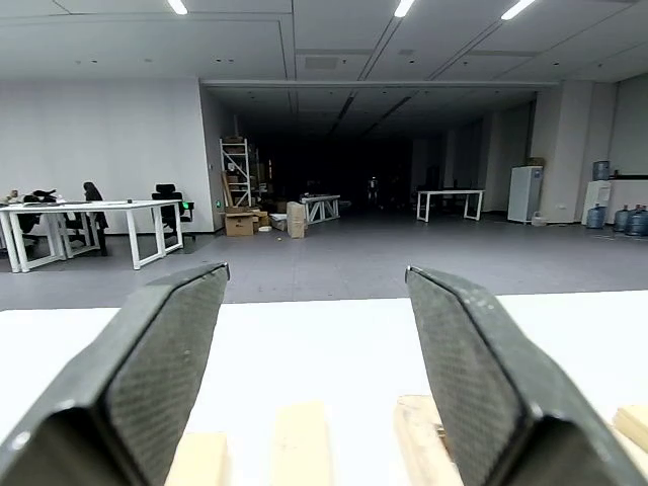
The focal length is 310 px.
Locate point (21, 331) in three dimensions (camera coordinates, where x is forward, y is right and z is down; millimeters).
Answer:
(391, -390, 94)

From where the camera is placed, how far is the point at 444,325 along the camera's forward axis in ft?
0.241

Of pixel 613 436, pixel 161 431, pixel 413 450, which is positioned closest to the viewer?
pixel 613 436

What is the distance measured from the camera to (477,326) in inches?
2.42

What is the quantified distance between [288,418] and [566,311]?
1.396ft

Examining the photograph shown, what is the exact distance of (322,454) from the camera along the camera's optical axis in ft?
0.618

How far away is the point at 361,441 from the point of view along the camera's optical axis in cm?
22.2

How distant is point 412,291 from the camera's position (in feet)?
0.307

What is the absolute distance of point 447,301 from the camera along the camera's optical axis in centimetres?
7.2

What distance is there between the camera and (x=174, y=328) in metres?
0.069

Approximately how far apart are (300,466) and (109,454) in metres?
0.160

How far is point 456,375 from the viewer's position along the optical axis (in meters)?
0.068

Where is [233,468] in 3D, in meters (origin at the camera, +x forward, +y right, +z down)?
(0.203, -0.060, 0.139)

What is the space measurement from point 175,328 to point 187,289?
1.0 cm

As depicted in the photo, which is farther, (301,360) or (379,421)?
(301,360)

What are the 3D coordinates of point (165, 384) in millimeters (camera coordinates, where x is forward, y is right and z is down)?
(65, -33, 26)

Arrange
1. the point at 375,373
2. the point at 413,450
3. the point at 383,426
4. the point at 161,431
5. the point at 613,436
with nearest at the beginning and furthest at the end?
the point at 613,436 → the point at 161,431 → the point at 413,450 → the point at 383,426 → the point at 375,373

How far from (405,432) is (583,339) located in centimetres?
29.0

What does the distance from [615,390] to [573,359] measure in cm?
5.0

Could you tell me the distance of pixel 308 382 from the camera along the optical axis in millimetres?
290

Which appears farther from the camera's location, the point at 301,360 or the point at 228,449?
the point at 301,360

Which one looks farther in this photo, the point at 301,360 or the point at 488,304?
the point at 301,360

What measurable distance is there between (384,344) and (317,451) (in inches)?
7.08
